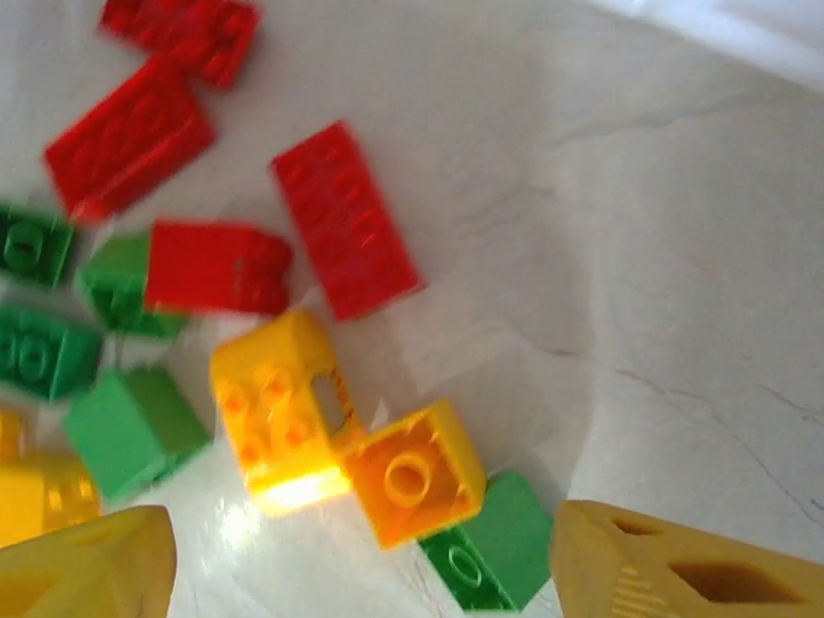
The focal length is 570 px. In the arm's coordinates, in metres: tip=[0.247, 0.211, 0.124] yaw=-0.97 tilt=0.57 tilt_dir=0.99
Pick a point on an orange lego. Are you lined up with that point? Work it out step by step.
Orange lego: at (414, 471)
Where the gripper would land: (423, 457)
Error right in the picture ≈ -0.003 m
Error up in the picture ≈ -0.004 m
Picture right, in the arm's axes = (cos(yaw), sin(yaw)) = (cos(-0.97), sin(-0.97)) = (0.565, -0.825)
Picture up, in the arm's axes = (-sin(yaw), cos(yaw)) = (0.825, 0.565)
Move = error right · picture right + error up · picture up = -0.003 · (0.565, -0.825) + (-0.004) · (0.825, 0.565) = (-0.005, 0.000) m
Goal = tip + move = (0.247, 0.211) + (-0.005, 0.000) = (0.242, 0.211) m
Distance to move = √((-0.005)² + 0.000²) = 0.005 m
Lined up (within 0.02 m)? 0.005 < 0.02, so yes
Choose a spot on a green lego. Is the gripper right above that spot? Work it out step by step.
Green lego: at (490, 559)
Where the gripper would land: (423, 457)
Error right in the picture ≈ 0.017 m
Error up in the picture ≈ -0.031 m
Picture right, in the arm's axes = (cos(yaw), sin(yaw)) = (cos(-0.97), sin(-0.97)) = (0.565, -0.825)
Picture up, in the arm's axes = (-sin(yaw), cos(yaw)) = (0.825, 0.565)
Move = error right · picture right + error up · picture up = 0.017 · (0.565, -0.825) + (-0.031) · (0.825, 0.565) = (-0.016, -0.032) m
Goal = tip + move = (0.247, 0.211) + (-0.016, -0.032) = (0.231, 0.179) m
Distance to move = √((-0.016)² + (-0.032)²) = 0.036 m
Lined up (within 0.02 m)? 0.036 ≥ 0.02, so no
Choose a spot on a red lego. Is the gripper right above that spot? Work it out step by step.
Red lego: at (364, 266)
Where the gripper would land: (423, 457)
Error right in the picture ≈ -0.020 m
Error up in the picture ≈ 0.059 m
Picture right, in the arm's axes = (cos(yaw), sin(yaw)) = (cos(-0.97), sin(-0.97)) = (0.565, -0.825)
Picture up, in the arm's axes = (-sin(yaw), cos(yaw)) = (0.825, 0.565)
Move = error right · picture right + error up · picture up = -0.020 · (0.565, -0.825) + 0.059 · (0.825, 0.565) = (0.037, 0.050) m
Goal = tip + move = (0.247, 0.211) + (0.037, 0.050) = (0.284, 0.261) m
Distance to move = √(0.037² + 0.050²) = 0.062 m
Lined up (within 0.02 m)? 0.062 ≥ 0.02, so no
